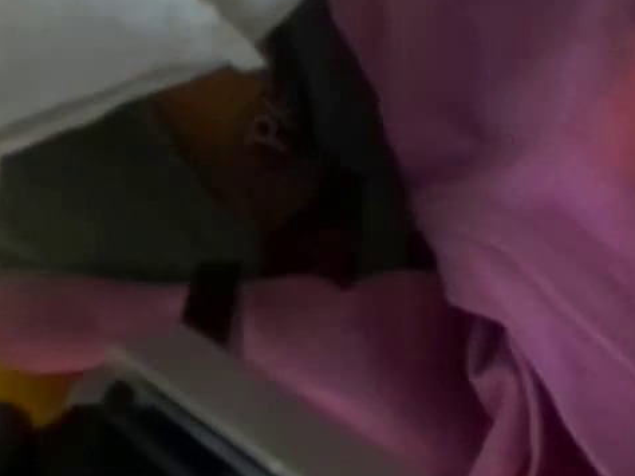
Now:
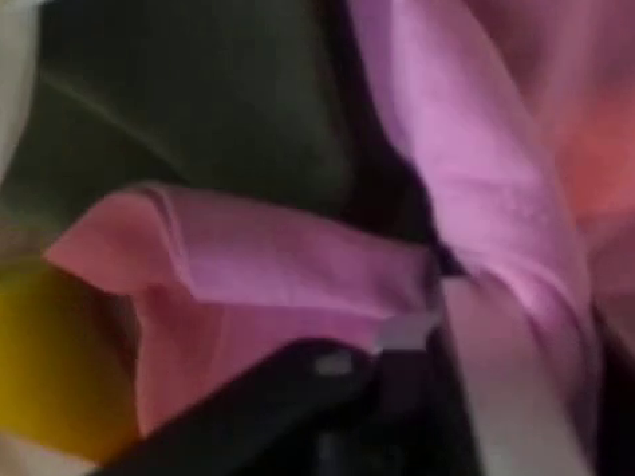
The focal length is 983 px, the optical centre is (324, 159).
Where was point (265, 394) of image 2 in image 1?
on the gripper
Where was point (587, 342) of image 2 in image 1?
on the gripper
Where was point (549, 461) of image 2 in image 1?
on the gripper
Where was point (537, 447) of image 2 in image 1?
on the gripper
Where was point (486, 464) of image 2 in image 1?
on the gripper
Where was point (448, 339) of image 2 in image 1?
on the gripper
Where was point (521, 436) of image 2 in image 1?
on the gripper
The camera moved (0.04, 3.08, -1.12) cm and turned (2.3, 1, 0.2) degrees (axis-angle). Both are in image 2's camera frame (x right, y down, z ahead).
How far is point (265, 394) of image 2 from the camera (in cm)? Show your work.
Match in image 1: it moves with the camera, so can't triangulate
Depth by eye ≈ 11.0 cm
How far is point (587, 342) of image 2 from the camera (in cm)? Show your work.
Match in image 1: it moves with the camera, so can't triangulate
Depth by eye ≈ 12.6 cm
